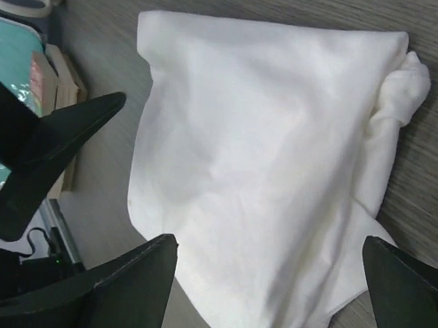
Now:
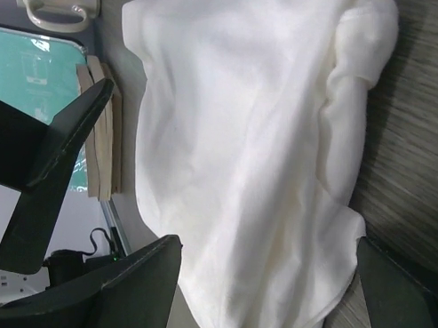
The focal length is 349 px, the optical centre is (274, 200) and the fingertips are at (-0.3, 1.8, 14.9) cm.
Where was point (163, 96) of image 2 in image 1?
[176, 105]
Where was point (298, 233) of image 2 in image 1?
[332, 239]
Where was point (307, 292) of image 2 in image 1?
[327, 289]
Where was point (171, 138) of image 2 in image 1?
[186, 146]
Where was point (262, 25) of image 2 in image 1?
[304, 62]
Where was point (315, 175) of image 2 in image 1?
[349, 192]
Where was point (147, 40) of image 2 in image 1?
[169, 52]
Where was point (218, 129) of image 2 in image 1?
[247, 144]
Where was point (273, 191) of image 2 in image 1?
[317, 203]
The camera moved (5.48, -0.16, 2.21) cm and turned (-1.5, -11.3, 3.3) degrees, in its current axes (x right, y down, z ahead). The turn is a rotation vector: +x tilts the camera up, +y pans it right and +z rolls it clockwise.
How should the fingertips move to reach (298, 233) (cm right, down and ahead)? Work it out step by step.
In image 1: (332, 239)
Lens distortion: small
Without the rotation = (332, 239) rotated by (1.5, 11.3, -3.3) degrees = (408, 226)
Disparity in x = 408 - 298 = 110 px
Pixels from centre = 408 - 274 = 134 px
Depth = (focal length * move right - pixels from centre * move ahead) / disparity = (349 * 5.48 - 134 * 2.21) / 110 = (1912.52 - 296.14) / 110 = 1616.38 / 110 = 14.7 cm
Right of the camera = (x - centre x) * depth / focal length = (298 - 274) * 14.7 / 349 = 1.0 cm
Down from the camera = (y - centre y) * depth / focal length = (233 - 200) * 14.7 / 349 = 1.4 cm
From the fingertips = (right, down, depth) - fingertips = (1.0, 1.4, 14.7) - (-0.3, 1.8, 14.9) = (1.3, -0.4, -0.2) cm
If I closed now, would that point be between the fingertips? yes
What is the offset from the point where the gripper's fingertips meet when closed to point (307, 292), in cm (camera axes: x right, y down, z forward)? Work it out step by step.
In image 1: (327, 289)
Lens distortion: small
Without the rotation = (327, 289) rotated by (1.5, 11.3, -3.3) degrees = (405, 278)
Disparity in x = 405 - 307 = 98 px
Pixels from centre = 405 - 274 = 131 px
Depth = (focal length * move right - pixels from centre * move ahead) / disparity = (349 * 5.48 - 131 * 2.21) / 98 = (1912.52 - 289.51) / 98 = 1623.01 / 98 = 16.6 cm
Right of the camera = (x - centre x) * depth / focal length = (307 - 274) * 16.6 / 349 = 1.6 cm
Down from the camera = (y - centre y) * depth / focal length = (292 - 200) * 16.6 / 349 = 4.4 cm
From the fingertips = (right, down, depth) - fingertips = (1.6, 4.4, 16.6) - (-0.3, 1.8, 14.9) = (1.9, 2.6, 1.7) cm
If I closed now, would that point be between the fingertips? no
